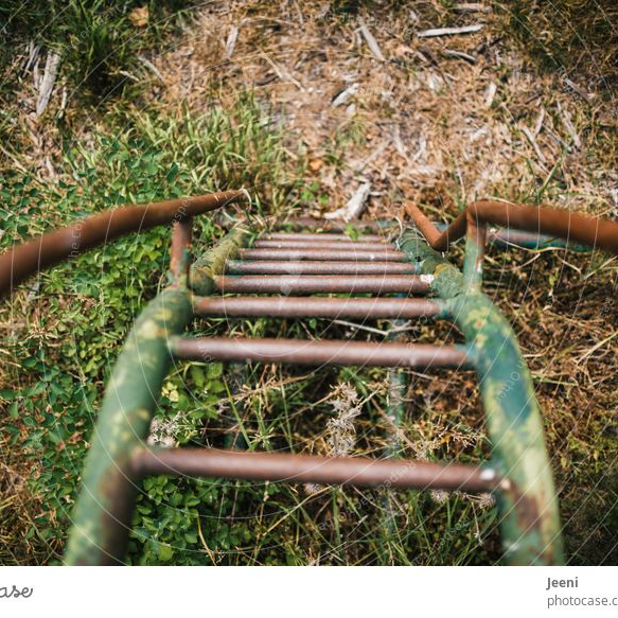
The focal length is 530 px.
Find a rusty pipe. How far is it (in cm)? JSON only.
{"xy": [314, 471], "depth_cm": 55.1}
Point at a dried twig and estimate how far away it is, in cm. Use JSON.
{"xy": [47, 82], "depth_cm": 138.4}
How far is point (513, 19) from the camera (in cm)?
137.7
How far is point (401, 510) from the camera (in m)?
1.14
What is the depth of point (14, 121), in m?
1.37
